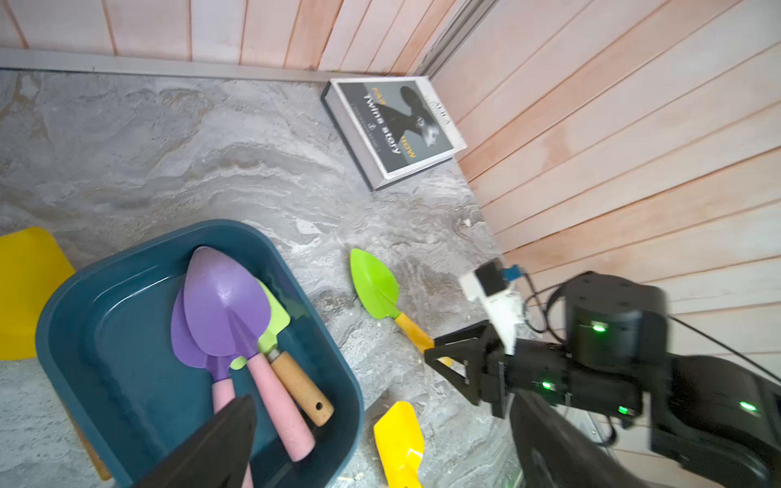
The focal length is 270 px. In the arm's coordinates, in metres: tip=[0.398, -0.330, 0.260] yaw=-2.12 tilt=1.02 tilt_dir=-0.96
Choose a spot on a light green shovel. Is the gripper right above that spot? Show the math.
Light green shovel: pixel (275, 324)
Going straight down, the gripper lands at: (253, 391)
Offset right in the picture ~ 0.009 m
Offset up in the picture ~ 0.063 m
Picture right, in the arm's axes = (cos(yaw), sin(yaw)) = (cos(-2.12), sin(-2.12)) = (-0.522, -0.853)
Picture up, in the arm's axes = (-sin(yaw), cos(yaw)) = (0.853, -0.522)
Move = offset right * picture right + offset up * picture up = 0.009 * (-0.522, -0.853) + 0.063 * (0.853, -0.522) = (0.049, -0.041) m
New position = tip + move = (0.398, -0.330) + (0.049, -0.041) = (0.447, -0.371) m
Distance to move = sqrt(0.049**2 + (-0.041)**2) = 0.064 m
Lined up (within 0.02 m)? 0.064 >= 0.02, so no
